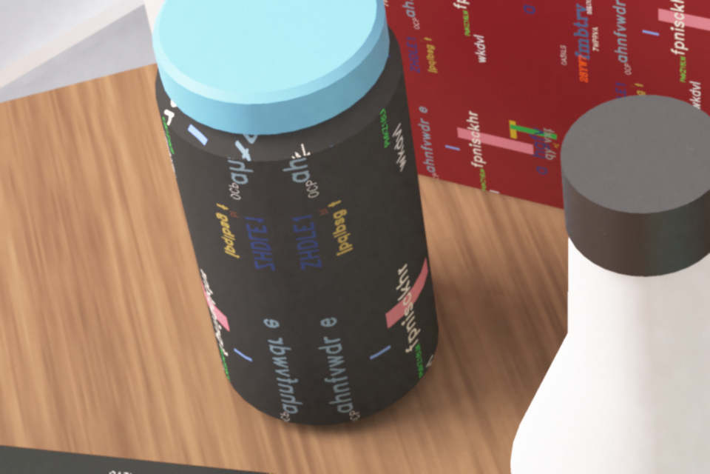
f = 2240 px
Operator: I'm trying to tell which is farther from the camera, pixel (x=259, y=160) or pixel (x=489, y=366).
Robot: Pixel (x=489, y=366) is further away.
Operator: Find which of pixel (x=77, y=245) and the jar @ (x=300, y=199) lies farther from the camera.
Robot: I'd go with pixel (x=77, y=245).
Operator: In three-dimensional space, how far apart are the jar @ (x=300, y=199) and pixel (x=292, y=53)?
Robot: Close to 0.040 meters.
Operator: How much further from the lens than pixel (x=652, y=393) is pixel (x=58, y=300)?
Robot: Looks like 0.281 meters.
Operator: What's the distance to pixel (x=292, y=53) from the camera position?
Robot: I'd say 0.575 meters.
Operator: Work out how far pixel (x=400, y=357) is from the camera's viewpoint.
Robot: The camera is 0.651 meters from pixel (x=400, y=357).
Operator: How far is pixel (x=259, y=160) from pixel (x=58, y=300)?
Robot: Around 0.157 meters, point to point.
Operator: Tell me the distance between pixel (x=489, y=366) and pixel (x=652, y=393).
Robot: ~0.243 meters
